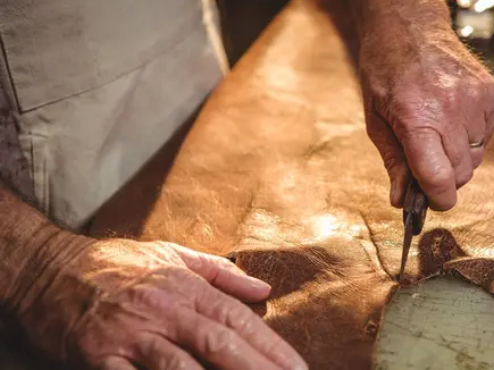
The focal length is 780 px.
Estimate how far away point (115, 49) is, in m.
0.574
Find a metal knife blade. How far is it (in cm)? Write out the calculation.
Pixel: (405, 244)
Edges: (401, 280), (410, 213)
Size in pixels = sqrt((410 - 401)**2 + (280 - 213)**2) = 68 px
Real size ~ 4.4 cm
Distance from the camera = focal length * real size / size in pixels = 780 * 4.4 / 68 = 50.5 cm
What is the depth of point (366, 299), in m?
0.509
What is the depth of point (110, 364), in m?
0.451
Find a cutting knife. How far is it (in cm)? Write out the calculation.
Pixel: (412, 218)
Edges: (401, 280), (416, 179)
Size in pixels = sqrt((416 - 401)**2 + (280 - 179)**2) = 102 px
Real size ~ 6.7 cm
Distance from the camera = focal length * real size / size in pixels = 780 * 6.7 / 102 = 51.2 cm
